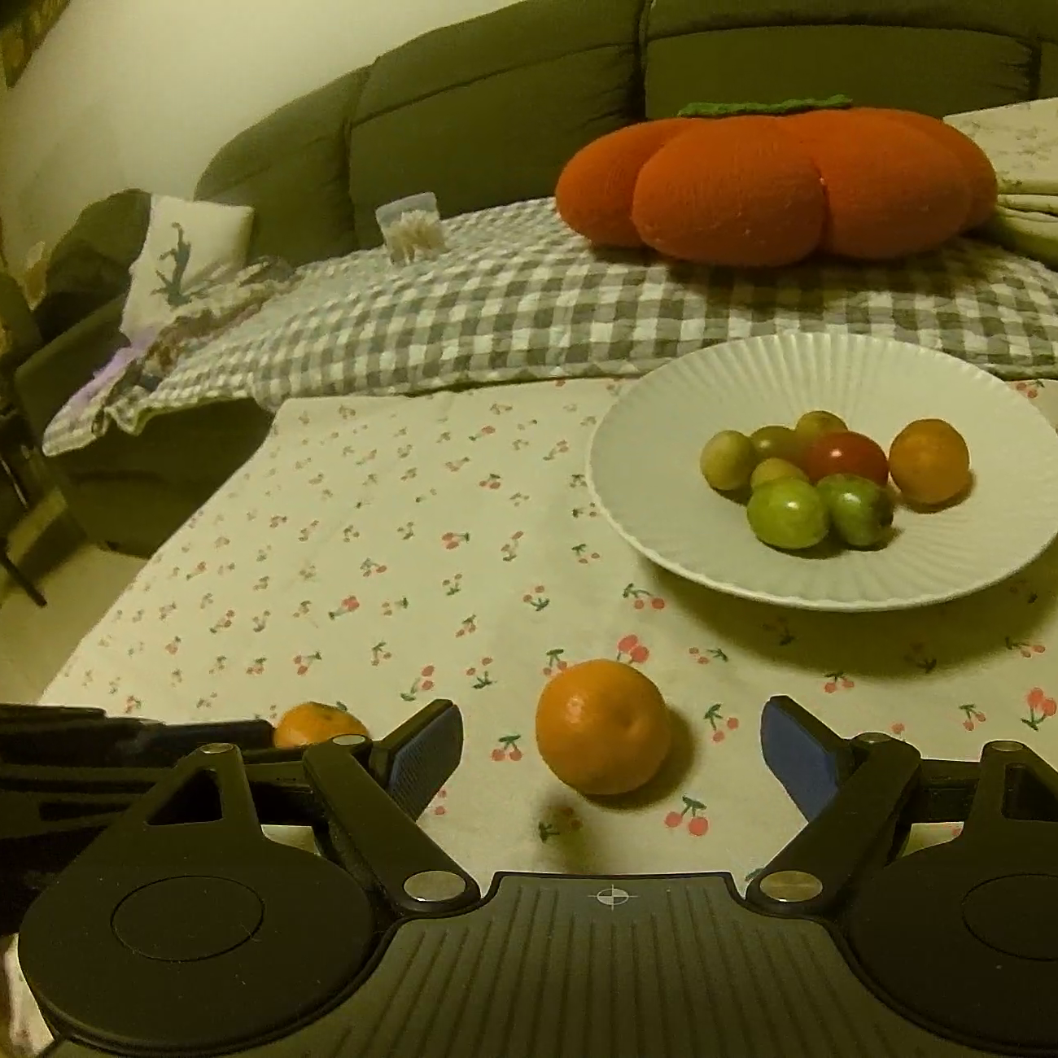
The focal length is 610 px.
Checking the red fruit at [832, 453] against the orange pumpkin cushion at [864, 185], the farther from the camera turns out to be the orange pumpkin cushion.
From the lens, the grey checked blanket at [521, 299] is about 41.9 cm away.
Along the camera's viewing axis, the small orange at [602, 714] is 17.2 cm out.
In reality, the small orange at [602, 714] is 4.1 cm wide.
